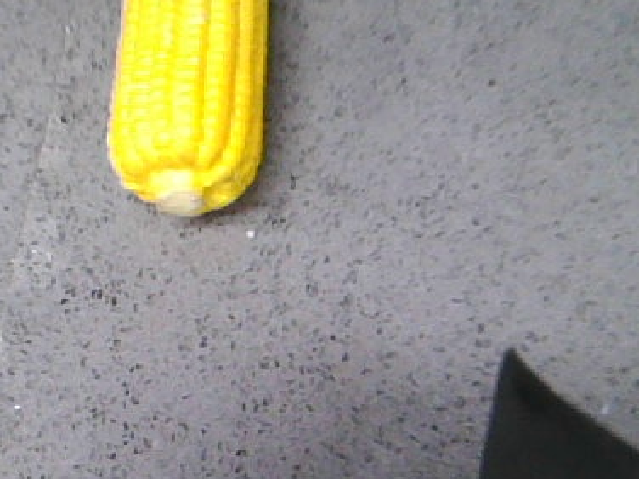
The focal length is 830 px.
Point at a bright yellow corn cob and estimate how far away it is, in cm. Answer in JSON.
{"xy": [187, 121], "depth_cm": 24.2}
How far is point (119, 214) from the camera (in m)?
0.284
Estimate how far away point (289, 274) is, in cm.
27.4
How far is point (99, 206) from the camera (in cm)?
28.5
